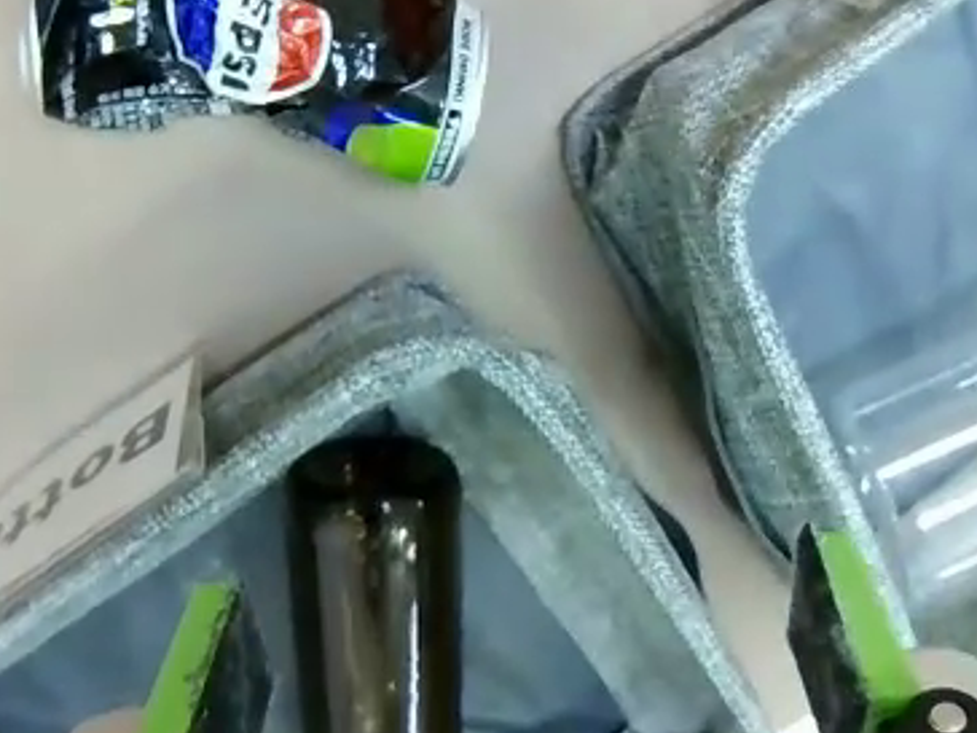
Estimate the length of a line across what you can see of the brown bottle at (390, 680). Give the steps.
Physical size ≈ 5.0 cm
Edges: (301, 680), (460, 680)
Size in the image = 460 - 301 = 159 px
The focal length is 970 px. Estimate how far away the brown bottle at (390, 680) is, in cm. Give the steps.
Distance = focal length · physical size / size in the image = 970 · 5.0 / 159 = 30.5 cm
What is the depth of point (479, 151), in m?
0.307
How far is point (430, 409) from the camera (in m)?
0.305
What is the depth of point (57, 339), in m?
0.315
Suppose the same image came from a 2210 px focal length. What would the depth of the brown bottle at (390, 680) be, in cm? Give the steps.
Distance = focal length · physical size / size in the image = 2210 · 5.0 / 159 = 69.5 cm
